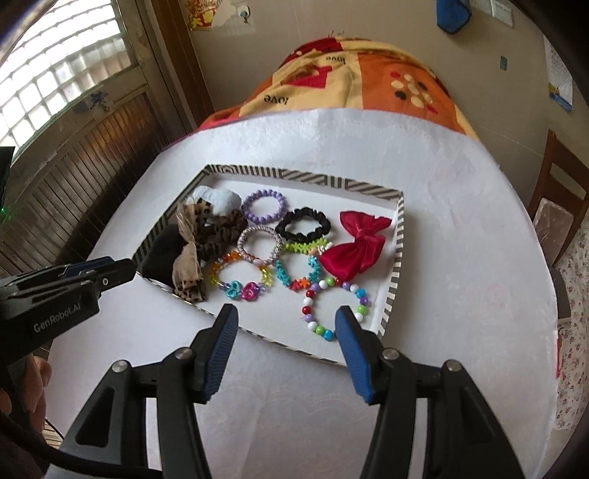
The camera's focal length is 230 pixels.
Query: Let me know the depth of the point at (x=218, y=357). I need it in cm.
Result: 8.6 cm
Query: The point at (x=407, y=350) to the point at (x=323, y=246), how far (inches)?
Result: 6.0 in
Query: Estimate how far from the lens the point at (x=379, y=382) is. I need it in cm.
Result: 6.5 cm
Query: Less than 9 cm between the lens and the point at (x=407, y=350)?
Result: nope
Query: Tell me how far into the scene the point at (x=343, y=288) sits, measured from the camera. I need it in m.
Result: 0.237 m
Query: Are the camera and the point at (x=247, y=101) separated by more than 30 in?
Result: nope
